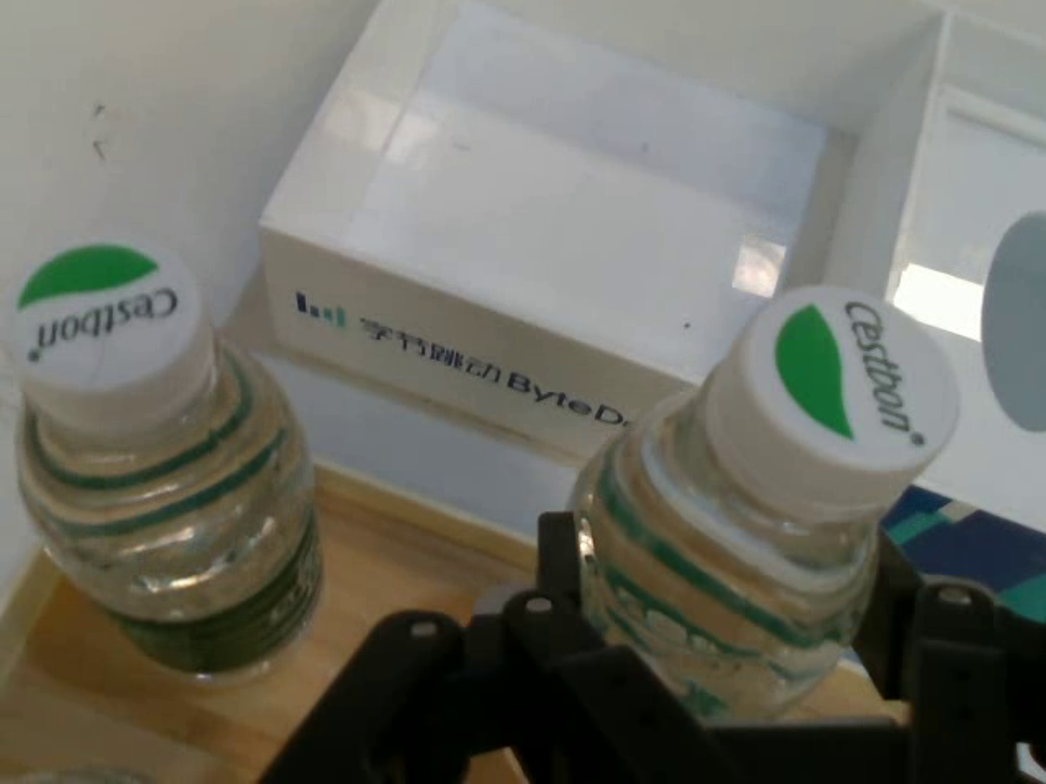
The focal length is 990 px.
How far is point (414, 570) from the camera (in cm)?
34.7
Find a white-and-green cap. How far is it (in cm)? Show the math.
Pixel: (110, 335)
Edge pixels: (79, 247), (140, 430)
Apparent size = sqrt((140 - 79)^2 + (430 - 247)^2) = 193 px
True size: about 3.2 cm
Distance from the camera = focal length * true size / apparent size = 990 * 3.2 / 193 = 16.4 cm
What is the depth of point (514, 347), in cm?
32.8
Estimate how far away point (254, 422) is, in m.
0.204
